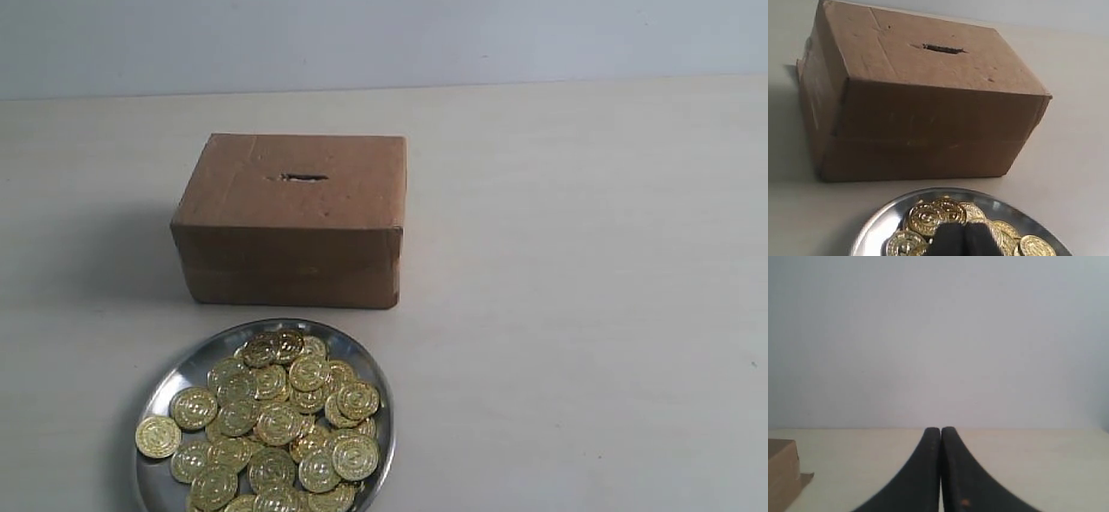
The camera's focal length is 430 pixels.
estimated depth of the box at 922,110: 0.347 m.
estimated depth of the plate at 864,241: 0.313 m.
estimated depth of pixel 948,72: 0.365 m.
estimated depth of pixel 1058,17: 0.914 m.
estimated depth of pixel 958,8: 0.791 m.
